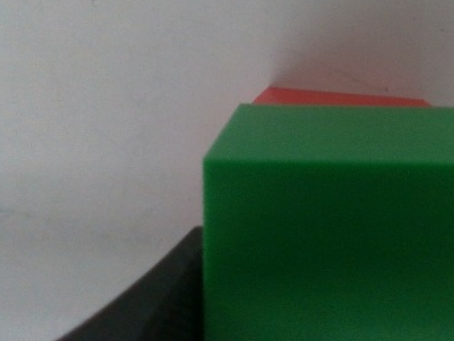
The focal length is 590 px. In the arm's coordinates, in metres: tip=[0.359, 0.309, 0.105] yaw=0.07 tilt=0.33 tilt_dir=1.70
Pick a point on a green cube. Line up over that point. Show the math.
Green cube: pixel (367, 233)
Where the gripper would land: (347, 277)
Offset right in the image ≈ 0.003 m
Offset up in the image ≈ 0.014 m
Image right, in the arm's axes = (cos(yaw), sin(yaw)) = (cos(0.07), sin(0.07)) = (0.998, 0.070)
Image up, in the arm's axes = (-sin(yaw), cos(yaw)) = (-0.070, 0.998)
Move = offset right × image right + offset up × image up = 0.003 × (0.998, 0.070) + 0.014 × (-0.070, 0.998) = (0.002, 0.014) m
New position = tip + move = (0.359, 0.309) + (0.002, 0.014) = (0.361, 0.323) m
Length of the move = √(0.002² + 0.014²) = 0.014 m
Lined up before the move (within 0.02 m)? 0.014 < 0.02, so yes
